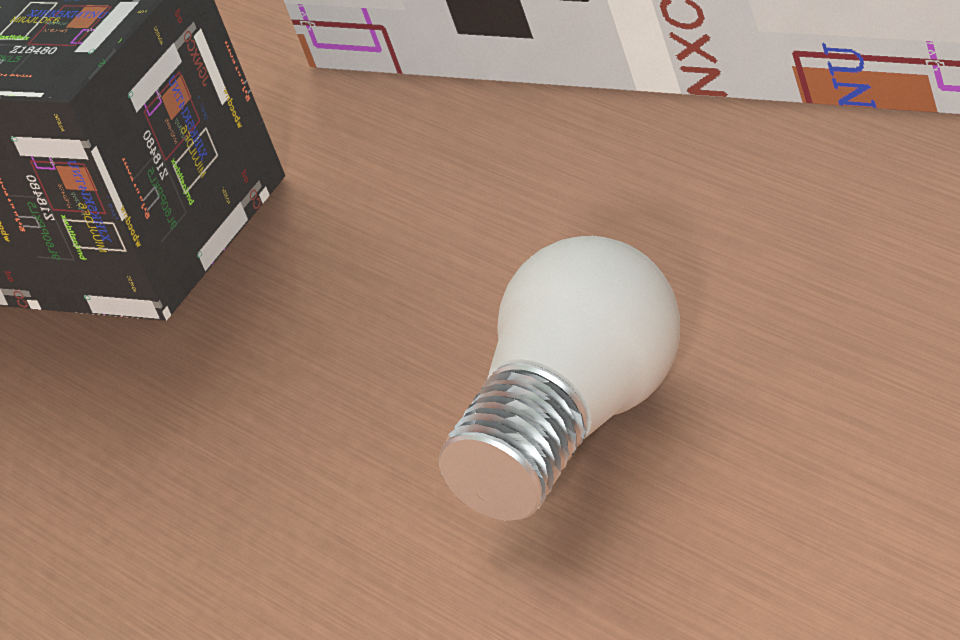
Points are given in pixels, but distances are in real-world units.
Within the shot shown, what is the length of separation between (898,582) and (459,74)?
264 mm

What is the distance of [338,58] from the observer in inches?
36.50

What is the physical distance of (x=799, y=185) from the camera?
817mm

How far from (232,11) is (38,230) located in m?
0.147

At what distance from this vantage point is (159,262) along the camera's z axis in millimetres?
849

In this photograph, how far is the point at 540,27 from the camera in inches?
34.53

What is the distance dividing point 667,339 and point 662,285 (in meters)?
0.013

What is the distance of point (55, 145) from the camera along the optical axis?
828 millimetres

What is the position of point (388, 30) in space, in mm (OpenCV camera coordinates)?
(-25, -79, 909)

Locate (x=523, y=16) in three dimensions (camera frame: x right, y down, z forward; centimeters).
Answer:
(1.2, -8.0, 87.8)

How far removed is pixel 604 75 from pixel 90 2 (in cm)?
13.6

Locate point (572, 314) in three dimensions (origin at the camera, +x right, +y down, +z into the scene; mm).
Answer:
(21, -1, 739)

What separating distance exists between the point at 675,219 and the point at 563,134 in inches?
2.32

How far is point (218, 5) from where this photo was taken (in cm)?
98.3

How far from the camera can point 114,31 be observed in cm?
83.5

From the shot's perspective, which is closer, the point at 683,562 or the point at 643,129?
the point at 683,562

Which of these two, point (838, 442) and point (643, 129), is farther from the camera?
point (643, 129)

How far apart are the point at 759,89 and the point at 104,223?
0.561 ft

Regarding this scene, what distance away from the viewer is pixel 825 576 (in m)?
0.699

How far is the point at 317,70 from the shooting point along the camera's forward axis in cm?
93.4

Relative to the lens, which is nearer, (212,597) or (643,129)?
(212,597)
